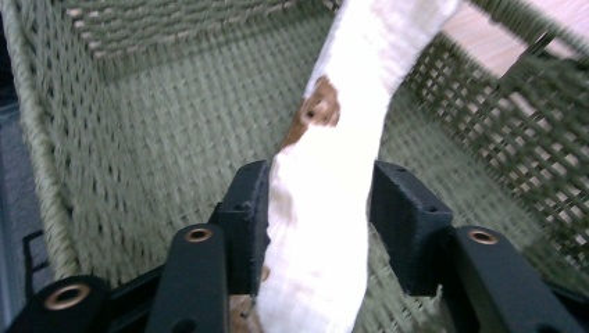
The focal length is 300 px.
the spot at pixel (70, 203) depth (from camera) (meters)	0.12
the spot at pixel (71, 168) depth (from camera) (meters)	0.13
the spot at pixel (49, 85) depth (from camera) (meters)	0.15
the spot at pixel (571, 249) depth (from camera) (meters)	0.22
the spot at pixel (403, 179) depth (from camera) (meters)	0.09
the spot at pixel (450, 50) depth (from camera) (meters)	0.23
